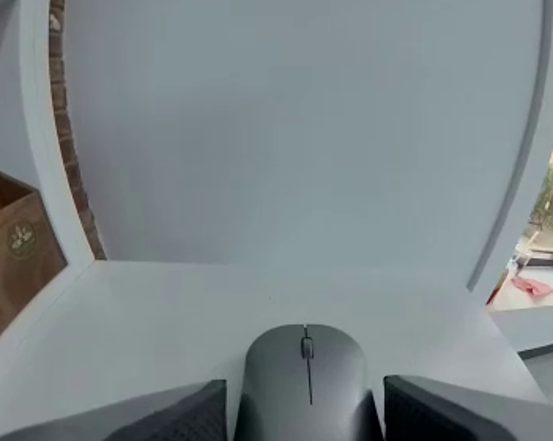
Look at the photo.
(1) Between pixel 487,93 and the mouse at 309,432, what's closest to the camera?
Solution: The mouse at 309,432.
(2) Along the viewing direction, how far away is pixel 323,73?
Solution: 41.2 centimeters.
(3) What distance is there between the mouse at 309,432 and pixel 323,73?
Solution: 49.7 centimeters.
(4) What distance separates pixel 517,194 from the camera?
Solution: 42.9 centimeters.
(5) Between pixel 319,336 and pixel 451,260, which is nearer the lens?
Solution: Pixel 319,336.
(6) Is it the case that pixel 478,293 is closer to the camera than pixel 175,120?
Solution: Nope.
